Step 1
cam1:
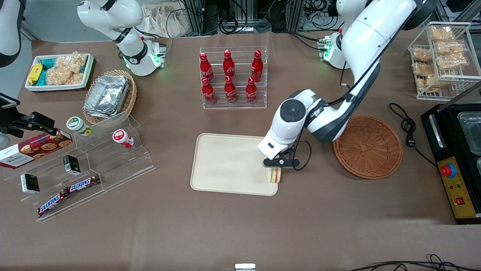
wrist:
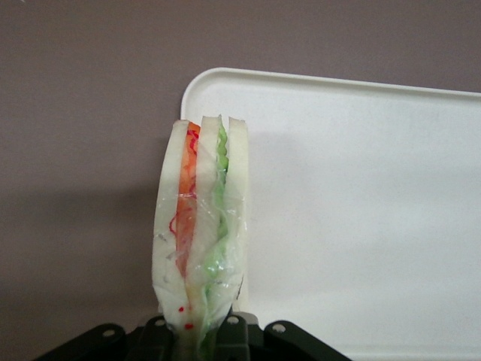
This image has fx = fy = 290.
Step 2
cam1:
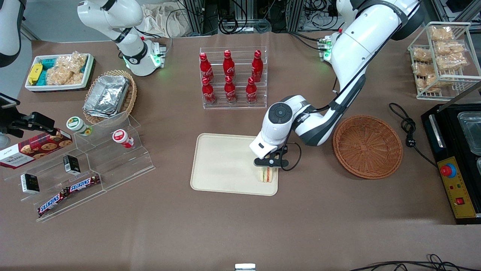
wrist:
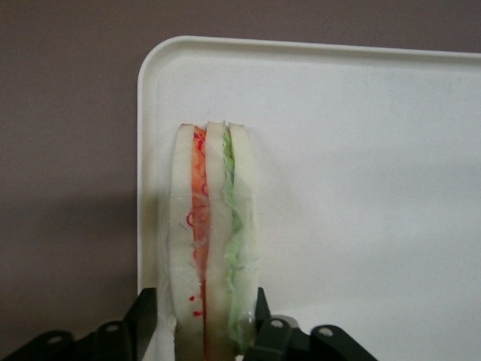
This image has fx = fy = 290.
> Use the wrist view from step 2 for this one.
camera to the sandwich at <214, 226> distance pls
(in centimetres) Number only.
14.1
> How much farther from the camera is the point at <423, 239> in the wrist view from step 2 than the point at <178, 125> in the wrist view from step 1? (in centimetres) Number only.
3.8
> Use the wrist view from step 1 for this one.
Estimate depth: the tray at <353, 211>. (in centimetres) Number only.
27.0
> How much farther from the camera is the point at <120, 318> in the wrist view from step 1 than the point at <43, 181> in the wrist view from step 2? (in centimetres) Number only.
5.2
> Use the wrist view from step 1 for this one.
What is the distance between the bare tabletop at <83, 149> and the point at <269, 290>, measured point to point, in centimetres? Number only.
20.7
